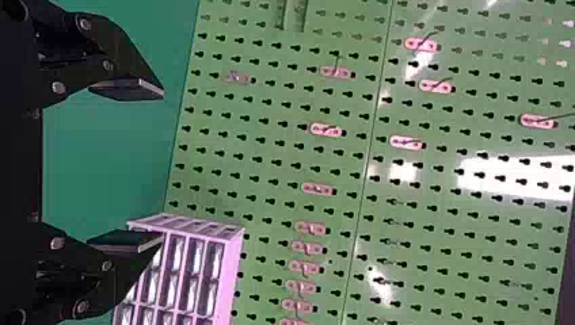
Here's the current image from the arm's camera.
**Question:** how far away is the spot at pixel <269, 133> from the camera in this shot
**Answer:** 29.4 inches

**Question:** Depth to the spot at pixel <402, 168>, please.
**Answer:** 28.5 inches

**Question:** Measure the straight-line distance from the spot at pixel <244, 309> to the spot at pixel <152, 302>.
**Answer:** 9.3 inches

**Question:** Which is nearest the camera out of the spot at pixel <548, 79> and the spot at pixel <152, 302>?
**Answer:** the spot at pixel <152, 302>

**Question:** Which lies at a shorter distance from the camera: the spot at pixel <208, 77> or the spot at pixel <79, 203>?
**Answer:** the spot at pixel <79, 203>

